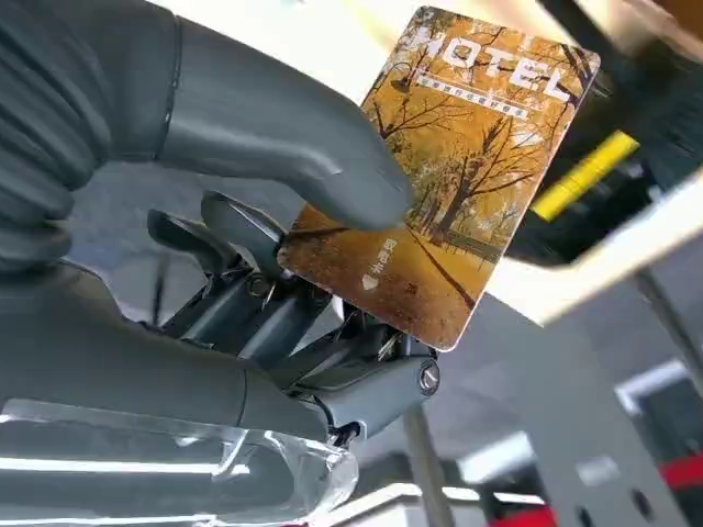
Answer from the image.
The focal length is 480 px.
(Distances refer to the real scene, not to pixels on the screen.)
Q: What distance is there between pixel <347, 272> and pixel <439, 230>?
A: It comes to 2.8 centimetres.
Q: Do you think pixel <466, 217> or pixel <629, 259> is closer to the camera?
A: That's pixel <466, 217>.
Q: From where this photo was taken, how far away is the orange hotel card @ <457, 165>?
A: The orange hotel card @ <457, 165> sits about 12.8 centimetres away.
